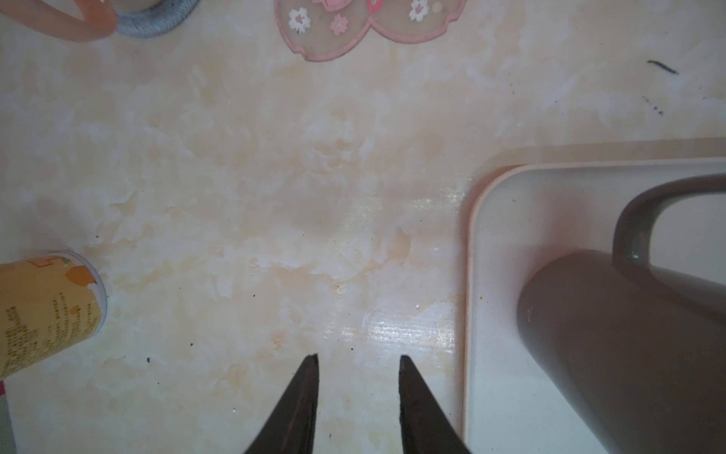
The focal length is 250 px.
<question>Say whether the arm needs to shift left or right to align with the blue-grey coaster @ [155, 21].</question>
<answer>Left.</answer>
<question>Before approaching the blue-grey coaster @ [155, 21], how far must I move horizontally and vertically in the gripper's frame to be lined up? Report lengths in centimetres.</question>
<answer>13.7 centimetres to the left and 12.5 centimetres up.</answer>
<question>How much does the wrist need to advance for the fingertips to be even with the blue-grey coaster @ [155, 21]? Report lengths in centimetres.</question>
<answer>Roughly 14.8 centimetres.</answer>
